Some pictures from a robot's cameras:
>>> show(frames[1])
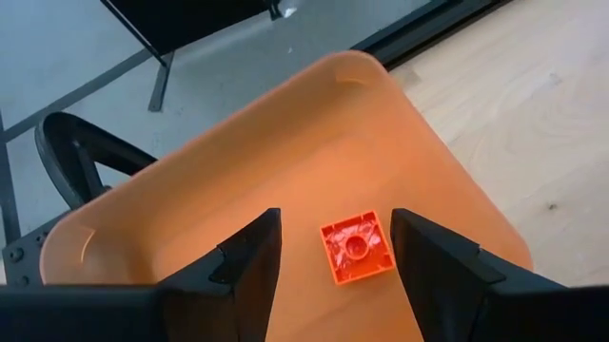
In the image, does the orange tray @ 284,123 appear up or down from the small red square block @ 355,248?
up

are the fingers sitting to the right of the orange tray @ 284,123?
yep

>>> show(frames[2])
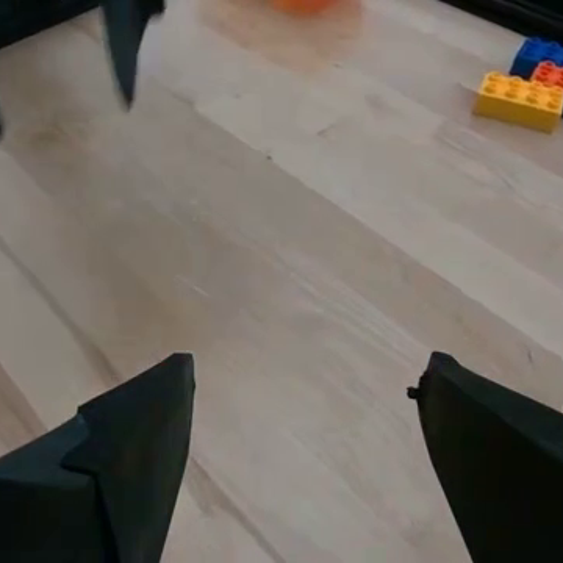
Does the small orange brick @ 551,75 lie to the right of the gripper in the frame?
yep

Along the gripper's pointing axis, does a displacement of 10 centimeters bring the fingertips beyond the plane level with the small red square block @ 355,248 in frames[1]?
yep

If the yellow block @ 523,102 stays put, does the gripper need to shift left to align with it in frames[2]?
nope

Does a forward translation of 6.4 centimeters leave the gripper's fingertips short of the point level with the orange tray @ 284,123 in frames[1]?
yep

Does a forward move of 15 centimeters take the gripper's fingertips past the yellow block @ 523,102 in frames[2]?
nope

